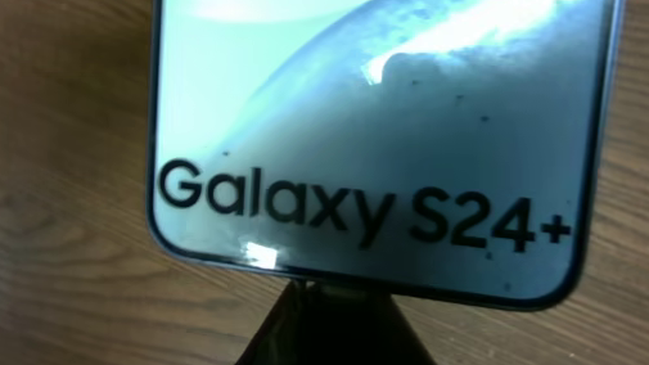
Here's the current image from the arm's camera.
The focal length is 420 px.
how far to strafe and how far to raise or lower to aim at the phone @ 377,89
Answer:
right 5 millimeters and up 53 millimeters
